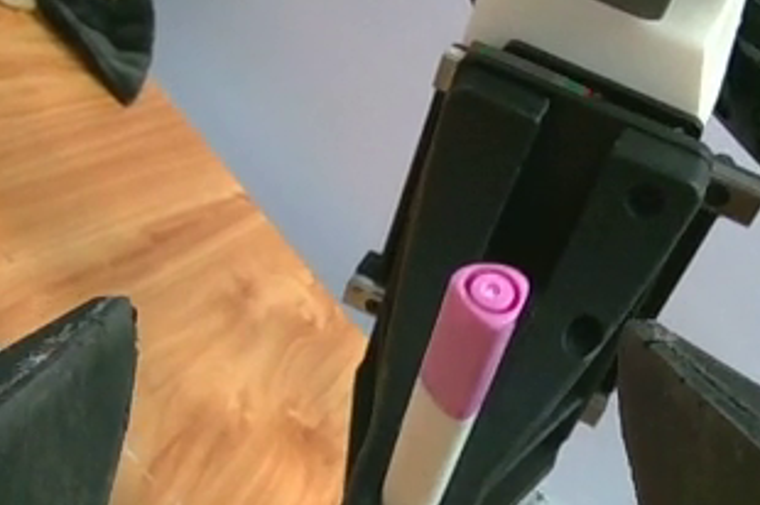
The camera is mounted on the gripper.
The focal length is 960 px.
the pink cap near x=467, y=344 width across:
1.1cm
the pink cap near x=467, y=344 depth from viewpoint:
15.4cm
